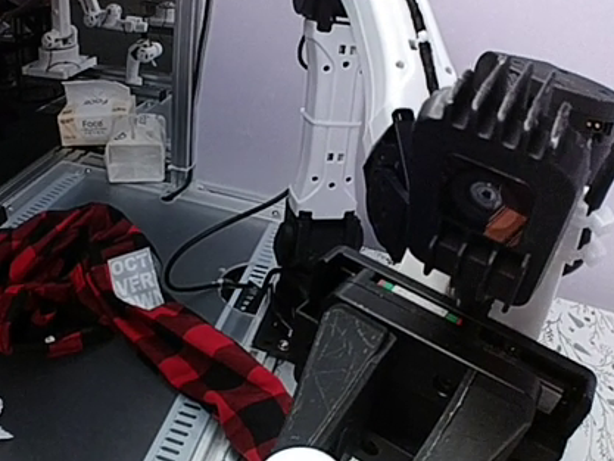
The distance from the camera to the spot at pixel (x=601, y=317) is 68.6 cm.
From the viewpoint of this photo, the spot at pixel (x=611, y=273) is 74.3 cm away.
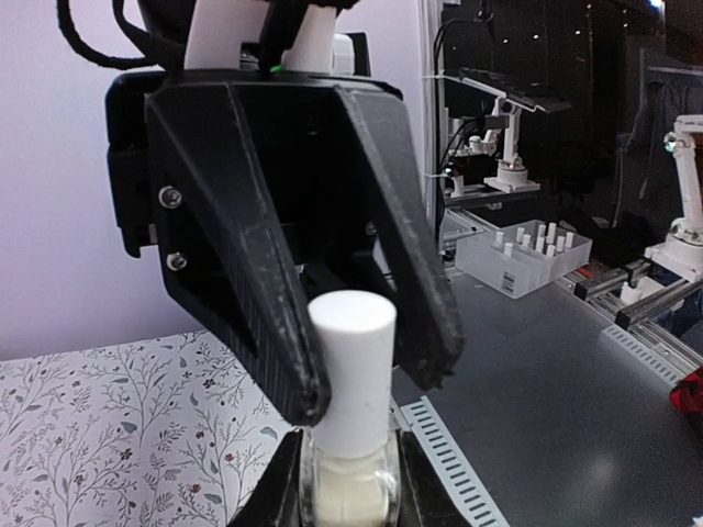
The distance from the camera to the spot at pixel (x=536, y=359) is 48.3 cm.
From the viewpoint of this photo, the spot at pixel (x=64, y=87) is 44.8 cm away.
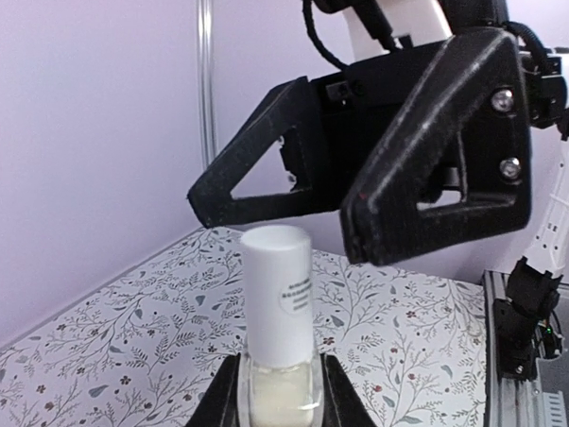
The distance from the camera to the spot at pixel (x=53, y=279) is 50.1 cm.
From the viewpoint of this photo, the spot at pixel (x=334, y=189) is 15.2 cm away.
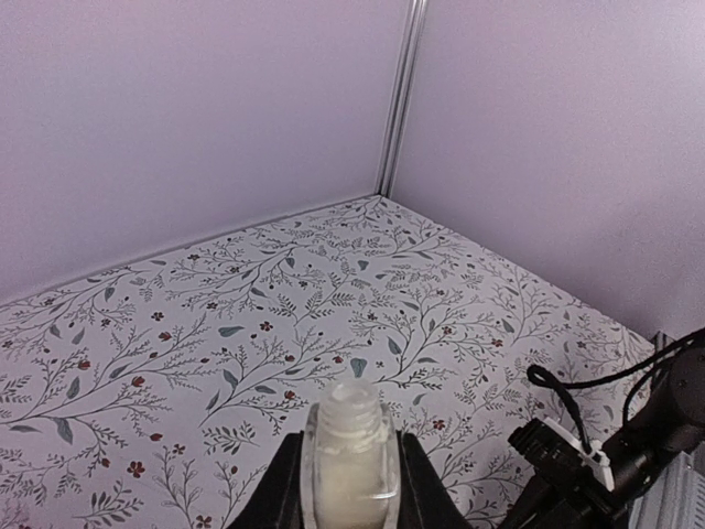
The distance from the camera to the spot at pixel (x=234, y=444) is 30.9 cm.
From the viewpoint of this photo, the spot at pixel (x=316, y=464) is 7.5 cm away.
